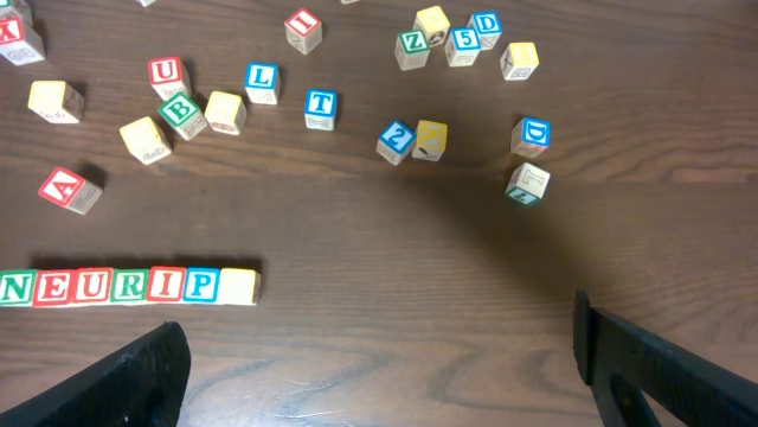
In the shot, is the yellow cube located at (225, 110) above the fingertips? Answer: Yes.
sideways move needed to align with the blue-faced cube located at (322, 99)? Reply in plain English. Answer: The lateral offset of the blue-faced cube located at (322, 99) from the gripper fingertips is 5.7 cm left.
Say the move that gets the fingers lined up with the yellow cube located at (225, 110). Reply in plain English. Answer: The in-plane displacement between the gripper axis and the yellow cube located at (225, 110) amounts to 15.2 cm left and 0.4 cm up.
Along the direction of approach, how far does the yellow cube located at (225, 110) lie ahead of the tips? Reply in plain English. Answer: Projected onto the approach axis, the distance from the fingertips to the yellow cube located at (225, 110) comes to 31.8 cm.
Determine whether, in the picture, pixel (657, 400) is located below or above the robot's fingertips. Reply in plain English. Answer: Pixel (657, 400) appears below the robot's fingertips in the picture.
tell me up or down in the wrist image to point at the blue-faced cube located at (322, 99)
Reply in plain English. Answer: To point right at the blue-faced cube located at (322, 99), the image-frame shift for the gripper is up.
